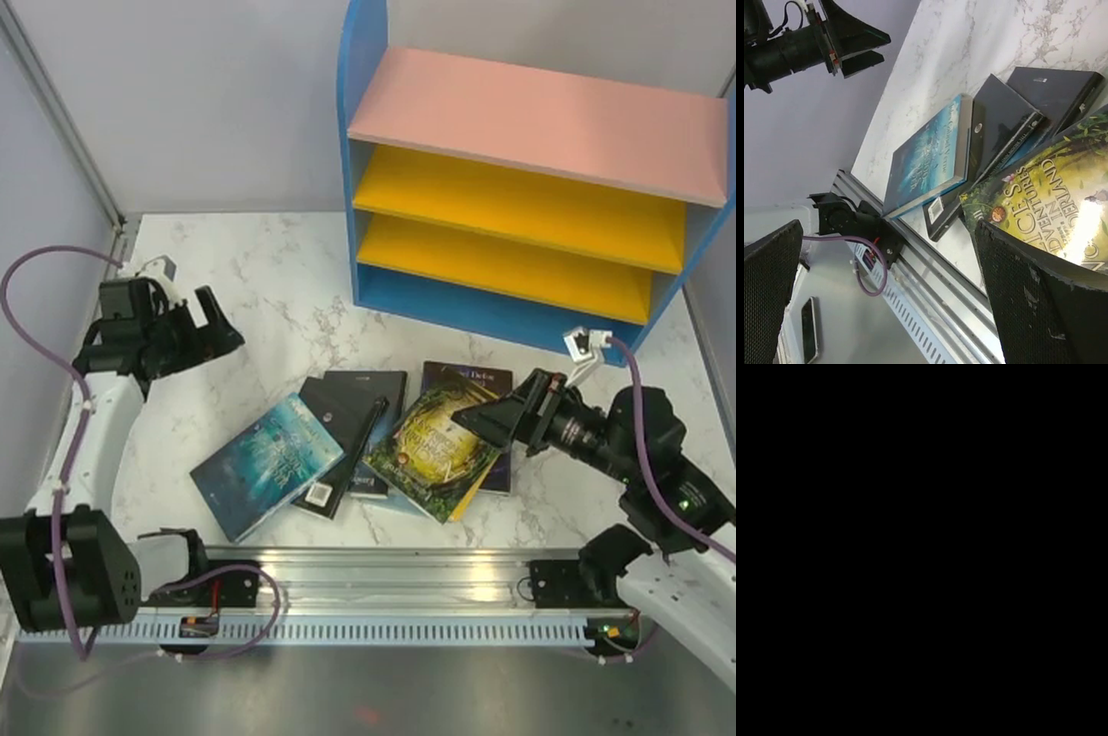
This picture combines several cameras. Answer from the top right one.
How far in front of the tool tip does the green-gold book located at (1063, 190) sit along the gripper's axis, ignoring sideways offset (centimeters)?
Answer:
8.0 centimeters.
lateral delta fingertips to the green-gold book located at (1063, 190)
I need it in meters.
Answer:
0.153 meters to the right.
